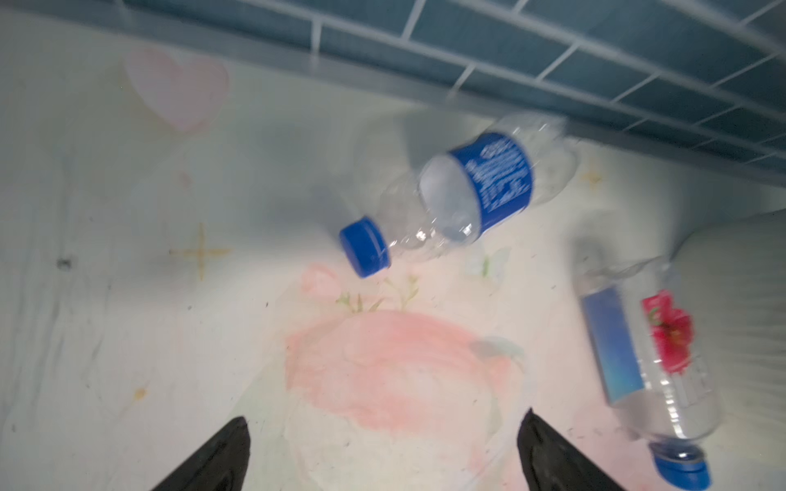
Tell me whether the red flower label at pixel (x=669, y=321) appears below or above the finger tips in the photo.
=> Above.
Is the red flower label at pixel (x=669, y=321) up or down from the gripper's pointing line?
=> Down.
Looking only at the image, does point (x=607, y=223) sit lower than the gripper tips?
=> No.
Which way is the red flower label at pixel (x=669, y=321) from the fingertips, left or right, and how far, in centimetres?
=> 20.7 centimeters right.
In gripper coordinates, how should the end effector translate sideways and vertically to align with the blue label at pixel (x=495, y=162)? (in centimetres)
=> 6.6 centimeters right / 6.8 centimeters up.
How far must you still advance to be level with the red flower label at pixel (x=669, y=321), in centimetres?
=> Around 9.6 centimeters.
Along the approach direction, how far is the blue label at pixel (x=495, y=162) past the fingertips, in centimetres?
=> Around 10.2 centimeters.
